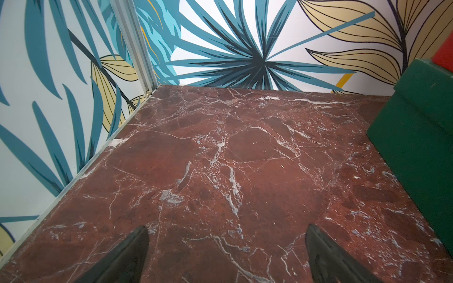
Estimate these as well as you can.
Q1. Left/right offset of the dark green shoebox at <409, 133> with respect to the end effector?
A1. 24.2 centimetres right

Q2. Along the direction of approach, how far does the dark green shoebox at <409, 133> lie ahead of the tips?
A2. 12.8 centimetres

